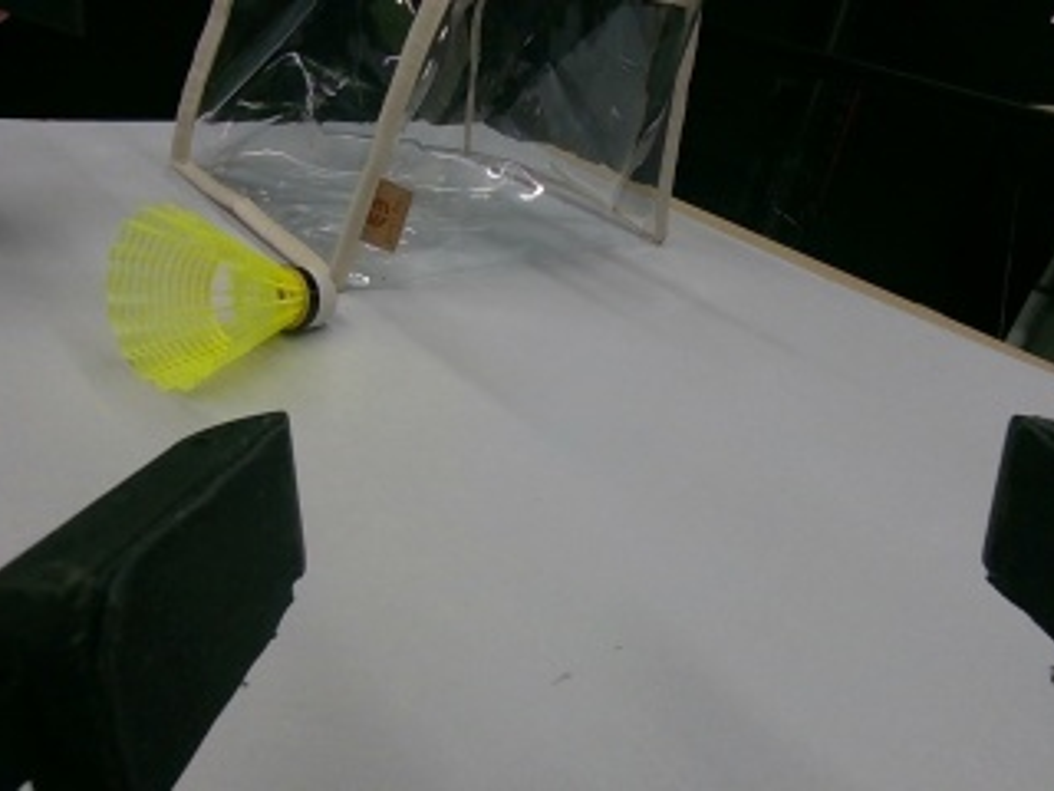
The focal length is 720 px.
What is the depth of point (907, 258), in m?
1.817
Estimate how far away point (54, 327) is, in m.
0.277
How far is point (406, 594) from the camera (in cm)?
19.9
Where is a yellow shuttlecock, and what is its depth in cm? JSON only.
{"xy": [205, 298], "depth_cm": 26.9}
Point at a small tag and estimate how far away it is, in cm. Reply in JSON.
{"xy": [390, 205], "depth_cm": 34.4}
